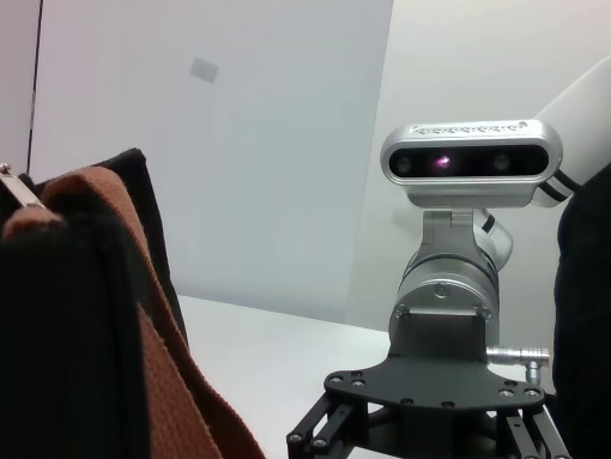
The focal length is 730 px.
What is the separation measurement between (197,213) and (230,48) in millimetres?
199

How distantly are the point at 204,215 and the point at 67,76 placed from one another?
0.234 m

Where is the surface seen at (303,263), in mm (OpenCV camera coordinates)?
(-2, 40, 875)

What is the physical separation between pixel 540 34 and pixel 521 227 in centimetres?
46.5

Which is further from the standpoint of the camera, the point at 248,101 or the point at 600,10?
the point at 600,10

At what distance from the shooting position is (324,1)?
0.832 metres

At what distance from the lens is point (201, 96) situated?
2.832 feet

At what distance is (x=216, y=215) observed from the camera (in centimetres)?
87.9

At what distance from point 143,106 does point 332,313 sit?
337 millimetres

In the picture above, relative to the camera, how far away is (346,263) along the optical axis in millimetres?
870

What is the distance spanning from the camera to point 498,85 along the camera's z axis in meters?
1.695

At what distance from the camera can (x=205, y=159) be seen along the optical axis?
34.35 inches

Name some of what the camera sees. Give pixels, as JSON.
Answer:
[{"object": "bag", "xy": [29, 366]}]

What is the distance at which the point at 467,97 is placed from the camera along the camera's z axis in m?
1.711

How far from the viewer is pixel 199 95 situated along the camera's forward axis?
0.863 meters

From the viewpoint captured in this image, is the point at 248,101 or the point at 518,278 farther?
the point at 518,278

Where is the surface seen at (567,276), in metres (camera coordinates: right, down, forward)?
(0.400, 0.072, 1.130)

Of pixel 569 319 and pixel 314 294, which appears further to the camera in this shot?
pixel 569 319
